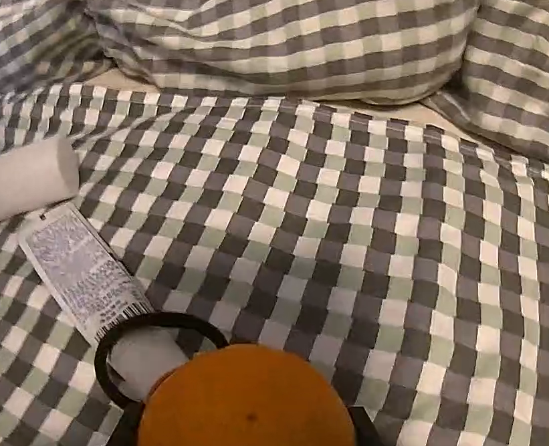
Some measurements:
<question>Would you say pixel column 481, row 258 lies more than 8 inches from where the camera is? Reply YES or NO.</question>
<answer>NO</answer>
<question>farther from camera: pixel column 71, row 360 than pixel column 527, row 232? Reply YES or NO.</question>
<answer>NO</answer>
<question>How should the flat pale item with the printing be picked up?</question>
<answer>Grip it gently across its narrow width so it doesn't get squashed.</answer>
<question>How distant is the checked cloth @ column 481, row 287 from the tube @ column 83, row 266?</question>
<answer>6.1 inches</answer>
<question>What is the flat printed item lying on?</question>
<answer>It is lying on the bed cover.</answer>
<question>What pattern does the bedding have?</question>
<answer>It has a checked pattern in dark grey, pale green and off-white.</answer>
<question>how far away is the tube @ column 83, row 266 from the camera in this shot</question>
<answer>6.0 inches</answer>
